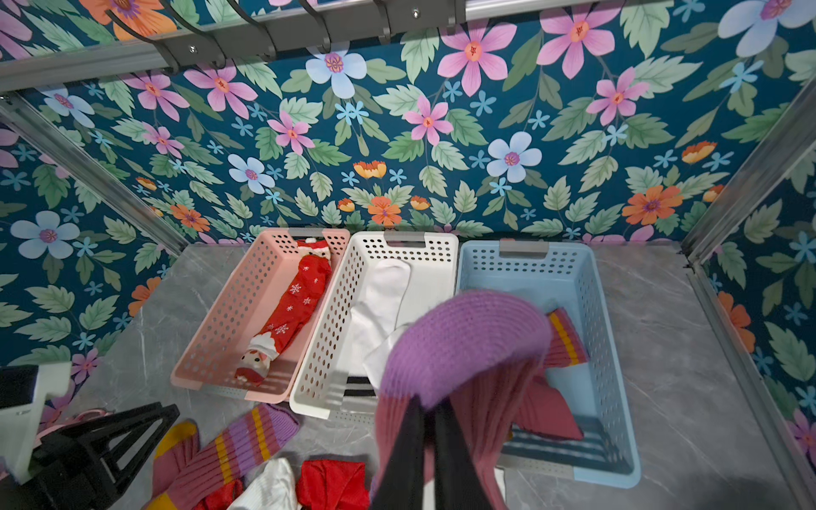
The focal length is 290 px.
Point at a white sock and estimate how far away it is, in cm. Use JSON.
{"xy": [375, 310], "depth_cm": 53.8}
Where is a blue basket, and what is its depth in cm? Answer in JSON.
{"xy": [545, 273], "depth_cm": 50.6}
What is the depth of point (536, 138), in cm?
43.3
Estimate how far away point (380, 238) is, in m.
0.54
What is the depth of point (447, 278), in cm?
55.1
